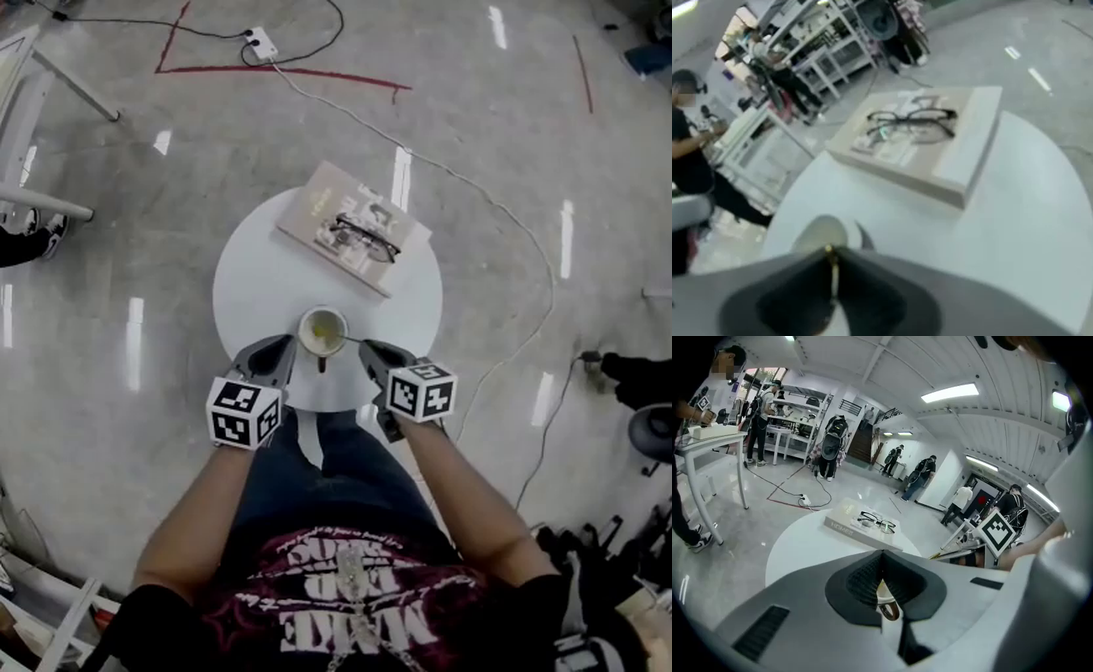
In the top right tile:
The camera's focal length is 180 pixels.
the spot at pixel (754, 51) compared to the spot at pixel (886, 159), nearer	the spot at pixel (886, 159)
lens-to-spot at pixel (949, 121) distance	0.24 metres
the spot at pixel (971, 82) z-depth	1.39 metres
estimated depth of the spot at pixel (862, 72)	2.89 metres
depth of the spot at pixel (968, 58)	1.62 metres
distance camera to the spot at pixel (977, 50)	1.64 metres
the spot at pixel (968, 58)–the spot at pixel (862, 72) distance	1.84 metres
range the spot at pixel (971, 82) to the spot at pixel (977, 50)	0.62 metres
